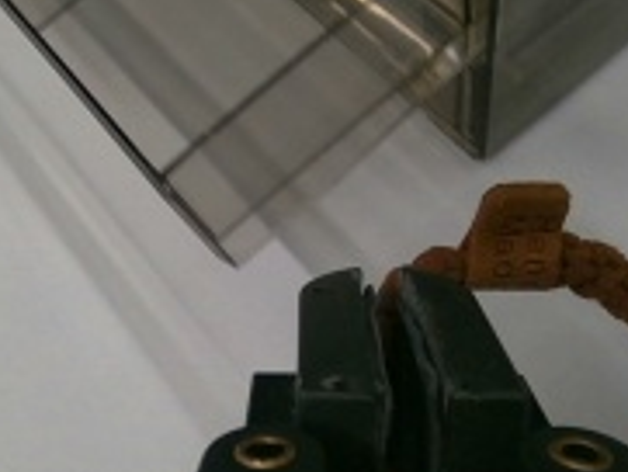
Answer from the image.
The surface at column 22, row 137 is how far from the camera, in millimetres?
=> 204
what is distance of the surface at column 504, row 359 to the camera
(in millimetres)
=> 75
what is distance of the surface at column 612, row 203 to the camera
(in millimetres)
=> 169
